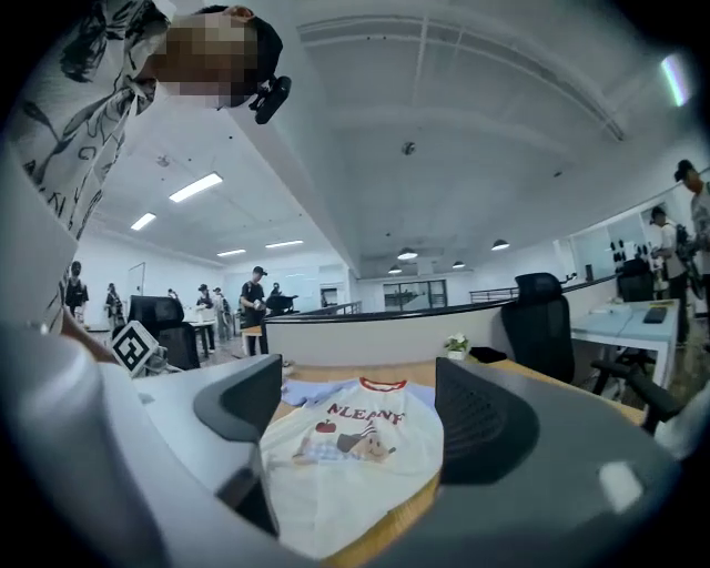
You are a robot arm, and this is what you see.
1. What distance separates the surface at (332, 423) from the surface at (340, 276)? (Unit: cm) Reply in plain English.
Going straight from the surface at (332, 423) to the surface at (340, 276) covers 563 centimeters.
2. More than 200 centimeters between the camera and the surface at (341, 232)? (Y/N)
Y.
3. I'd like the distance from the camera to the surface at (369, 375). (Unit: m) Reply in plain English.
The distance between the lens and the surface at (369, 375) is 0.70 meters.
